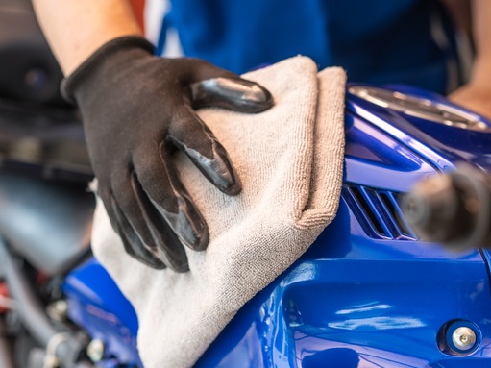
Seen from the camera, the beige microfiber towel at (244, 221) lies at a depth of 92.2 cm.
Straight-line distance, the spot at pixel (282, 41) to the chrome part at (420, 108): 28.9 cm.
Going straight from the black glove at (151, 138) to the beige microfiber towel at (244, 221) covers 11.3 cm.
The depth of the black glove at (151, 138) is 97.5 cm.
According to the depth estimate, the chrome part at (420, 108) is 104.6 cm from the camera.
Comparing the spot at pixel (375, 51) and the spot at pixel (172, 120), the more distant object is the spot at pixel (375, 51).
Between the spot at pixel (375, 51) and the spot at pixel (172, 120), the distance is 47.7 cm.
